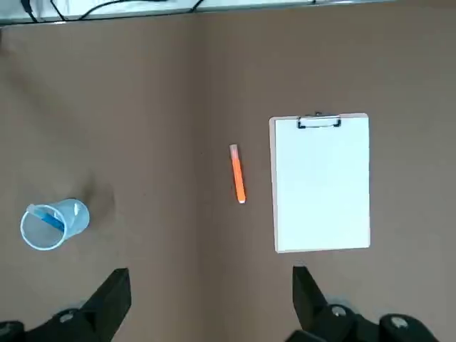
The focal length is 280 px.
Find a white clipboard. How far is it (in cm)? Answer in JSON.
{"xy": [325, 185], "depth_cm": 62.8}
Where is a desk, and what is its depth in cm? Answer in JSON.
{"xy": [178, 300], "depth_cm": 63.7}
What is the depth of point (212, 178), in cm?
62.4
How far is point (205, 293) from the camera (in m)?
0.637
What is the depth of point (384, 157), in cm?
62.7
